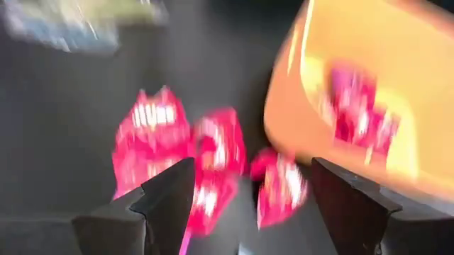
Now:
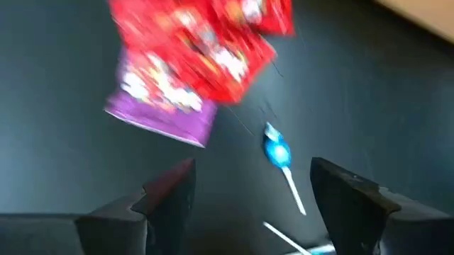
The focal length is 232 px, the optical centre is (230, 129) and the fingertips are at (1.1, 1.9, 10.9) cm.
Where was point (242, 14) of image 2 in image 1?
[212, 165]
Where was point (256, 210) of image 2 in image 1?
out of view
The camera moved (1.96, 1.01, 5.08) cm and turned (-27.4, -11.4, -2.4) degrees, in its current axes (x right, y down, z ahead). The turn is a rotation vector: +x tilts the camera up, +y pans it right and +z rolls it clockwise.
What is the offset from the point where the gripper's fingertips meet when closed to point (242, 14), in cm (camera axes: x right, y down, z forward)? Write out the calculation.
In image 1: (212, 165)
Lens distortion: small
With the camera's turn undone = (212, 165) rotated by (27.4, 11.4, 2.4) degrees = (260, 51)
Disparity in y = 51 − 14 = 37 px
Pixels from centre = 51 − 129 = -78 px
Depth = (focal length × move down − pixels from centre × move ahead) / disparity = (232 × 1.01 − (-78) × 5.08) / 37 = (234.32 − (-396.24)) / 37 = 630.56 / 37 = 17.0 cm
Right of the camera = (x − centre x) × depth / focal length = (242 − 230) × 17.0 / 232 = 0.9 cm
Down from the camera = (y − centre y) × depth / focal length = (14 − 129) × 17.0 / 232 = -8.4 cm
Offset = (right, down, depth) − fingertips = (0.9, -8.4, 17.0) − (1.1, 1.9, 10.9) = (-0.2, -10.3, 6.1) cm
Between the fingers? no
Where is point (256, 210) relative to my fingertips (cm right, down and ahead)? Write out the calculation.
In image 1: out of view, so can't triangulate
Estimated depth ≈ 20.7 cm
Right of the camera = (x − centre x) × depth / focal length = (256 − 230) × 20.7 / 232 = 2.3 cm
Down from the camera = (y − centre y) × depth / focal length = (210 − 129) × 20.7 / 232 = 7.2 cm
Offset = (right, down, depth) − fingertips = (2.3, 7.2, 20.7) − (1.1, 1.9, 10.9) = (1.2, 5.3, 9.8) cm
Between the fingers? no
